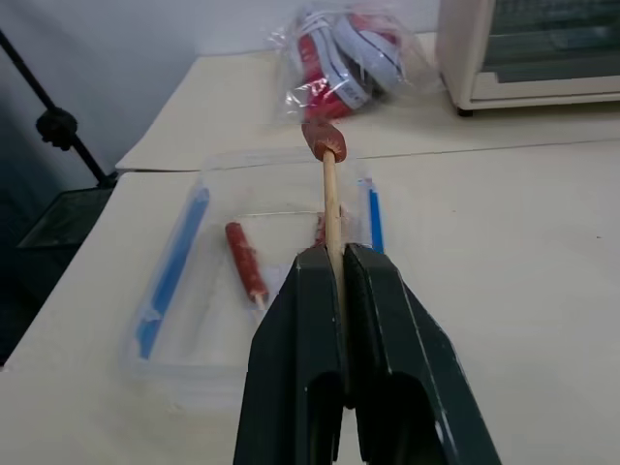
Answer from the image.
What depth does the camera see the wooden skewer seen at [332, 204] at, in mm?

109 millimeters or so.

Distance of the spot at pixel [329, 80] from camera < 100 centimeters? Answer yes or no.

Yes.

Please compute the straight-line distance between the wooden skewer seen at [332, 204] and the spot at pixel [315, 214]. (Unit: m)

It's about 0.219 meters.

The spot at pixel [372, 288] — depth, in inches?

I'd estimate 2.8 inches.

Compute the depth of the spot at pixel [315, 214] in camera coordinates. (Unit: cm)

Roughly 32.8 centimeters.

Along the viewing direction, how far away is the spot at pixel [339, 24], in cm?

That's 47.8 centimeters.

